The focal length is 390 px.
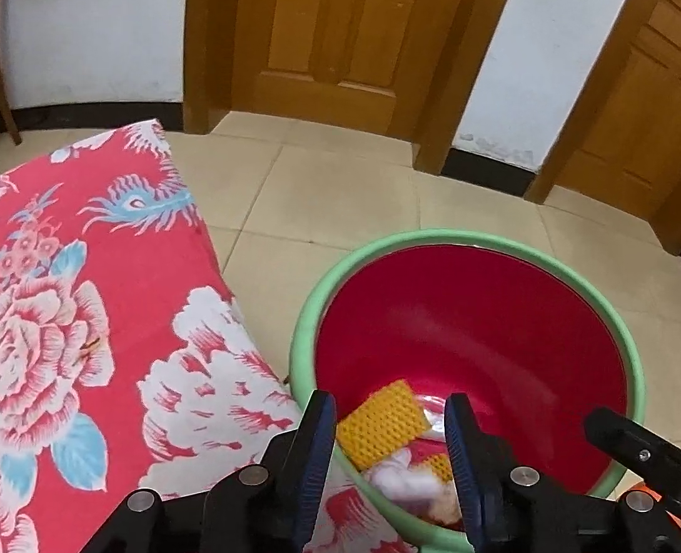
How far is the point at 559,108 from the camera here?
3.525ft

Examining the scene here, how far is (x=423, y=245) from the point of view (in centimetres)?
30.6

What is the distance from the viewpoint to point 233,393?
0.17m

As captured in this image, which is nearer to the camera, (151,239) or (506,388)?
(151,239)

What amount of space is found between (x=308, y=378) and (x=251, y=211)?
3.085 ft

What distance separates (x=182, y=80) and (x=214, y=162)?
0.36 metres

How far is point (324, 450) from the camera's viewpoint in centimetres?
9.9

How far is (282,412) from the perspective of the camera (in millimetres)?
170

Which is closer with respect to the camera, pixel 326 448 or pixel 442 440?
pixel 326 448

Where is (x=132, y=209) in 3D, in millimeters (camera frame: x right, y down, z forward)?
(-150, -49, 246)

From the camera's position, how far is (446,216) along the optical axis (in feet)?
3.93

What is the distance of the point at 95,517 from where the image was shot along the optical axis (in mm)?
119

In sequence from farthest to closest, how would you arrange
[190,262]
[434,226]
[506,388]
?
[434,226]
[506,388]
[190,262]

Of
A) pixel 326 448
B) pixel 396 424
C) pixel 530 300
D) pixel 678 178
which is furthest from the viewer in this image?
pixel 678 178

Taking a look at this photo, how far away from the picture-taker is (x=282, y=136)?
1.37 metres

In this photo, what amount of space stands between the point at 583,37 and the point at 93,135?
181.8cm

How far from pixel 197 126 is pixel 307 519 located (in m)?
1.49

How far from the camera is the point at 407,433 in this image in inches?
14.01

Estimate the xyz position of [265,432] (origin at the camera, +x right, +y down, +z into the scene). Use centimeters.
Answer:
(-3.5, 6.9, 16.2)

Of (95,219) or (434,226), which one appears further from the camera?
(434,226)

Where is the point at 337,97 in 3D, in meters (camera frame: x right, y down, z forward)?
(-0.027, -0.693, 1.389)

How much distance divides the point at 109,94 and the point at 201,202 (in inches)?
29.31

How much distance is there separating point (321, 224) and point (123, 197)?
84.8cm
